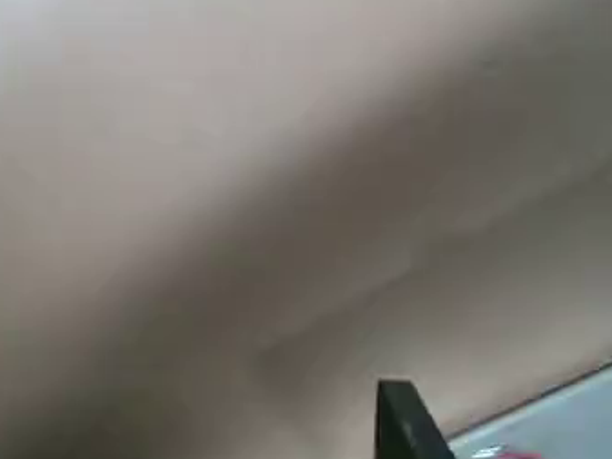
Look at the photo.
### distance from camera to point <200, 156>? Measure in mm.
That's 430 millimeters.

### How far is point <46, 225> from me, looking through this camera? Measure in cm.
That's 45.4 centimeters.

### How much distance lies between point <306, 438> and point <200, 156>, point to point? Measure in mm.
About 212 millimeters apart.

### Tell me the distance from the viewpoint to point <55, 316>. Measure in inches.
Somewhere near 18.9 inches.

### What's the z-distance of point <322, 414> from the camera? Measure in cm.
I'd estimate 49.7 centimeters.

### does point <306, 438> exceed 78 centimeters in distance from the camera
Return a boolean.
false

